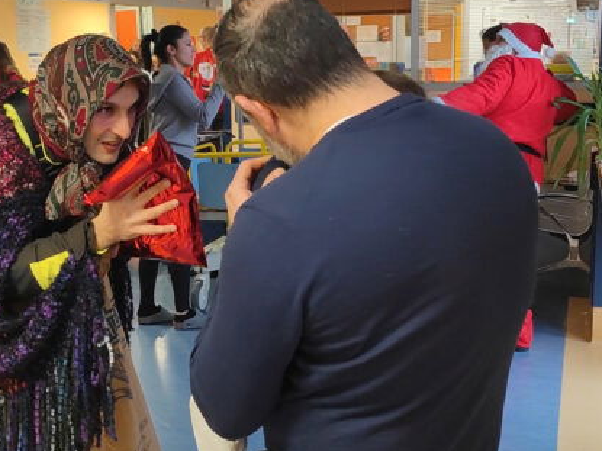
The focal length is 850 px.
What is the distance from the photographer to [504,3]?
673 centimetres

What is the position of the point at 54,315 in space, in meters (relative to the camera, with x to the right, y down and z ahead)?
(-0.43, 0.16, 1.45)

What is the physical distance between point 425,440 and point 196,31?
50.2ft

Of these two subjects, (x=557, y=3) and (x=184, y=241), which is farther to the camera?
(x=557, y=3)

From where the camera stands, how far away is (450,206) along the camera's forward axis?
1.01 metres

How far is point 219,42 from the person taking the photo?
1144mm

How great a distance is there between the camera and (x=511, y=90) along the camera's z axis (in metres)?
4.18

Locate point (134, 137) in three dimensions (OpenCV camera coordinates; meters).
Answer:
(-0.34, -0.18, 1.70)

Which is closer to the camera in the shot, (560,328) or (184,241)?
(184,241)

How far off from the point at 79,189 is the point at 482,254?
0.75m

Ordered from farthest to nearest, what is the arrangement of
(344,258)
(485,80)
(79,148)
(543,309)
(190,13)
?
(190,13), (543,309), (485,80), (79,148), (344,258)

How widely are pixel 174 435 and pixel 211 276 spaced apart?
184cm

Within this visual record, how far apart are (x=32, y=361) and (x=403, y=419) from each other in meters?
0.72

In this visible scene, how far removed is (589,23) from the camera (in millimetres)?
6475

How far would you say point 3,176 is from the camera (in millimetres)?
1474

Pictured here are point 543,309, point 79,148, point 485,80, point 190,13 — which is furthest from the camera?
point 190,13

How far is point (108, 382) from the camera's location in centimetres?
153

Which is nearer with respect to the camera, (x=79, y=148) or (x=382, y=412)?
(x=382, y=412)

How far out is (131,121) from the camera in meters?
1.62

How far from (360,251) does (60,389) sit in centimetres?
75

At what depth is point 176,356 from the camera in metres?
4.05

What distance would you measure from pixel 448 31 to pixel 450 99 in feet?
9.42

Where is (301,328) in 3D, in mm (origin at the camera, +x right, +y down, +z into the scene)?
(-1, 121, 1005)
